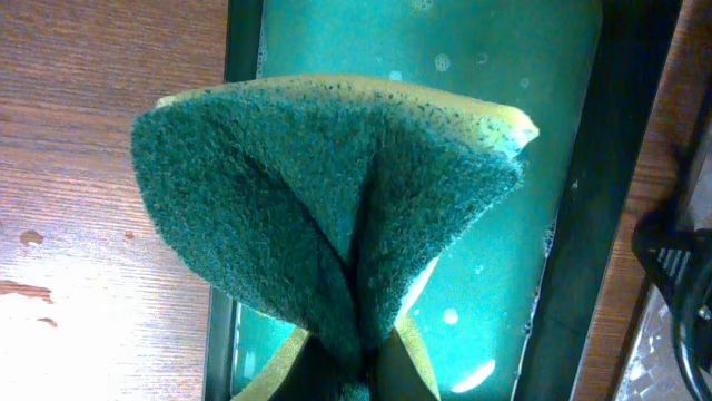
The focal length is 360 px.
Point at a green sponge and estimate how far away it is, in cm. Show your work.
Location: (317, 177)
Edge pixels: (215, 284), (387, 81)
Apparent size = sqrt((387 - 215)**2 + (284 - 81)**2) = 266 px
Real size ~ 5.3 cm
Distance from the camera = focal length * real size / apparent size = 360 * 5.3 / 266 = 7.2 cm
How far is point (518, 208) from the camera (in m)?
0.205
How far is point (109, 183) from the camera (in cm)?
18.1
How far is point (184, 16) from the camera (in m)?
0.171
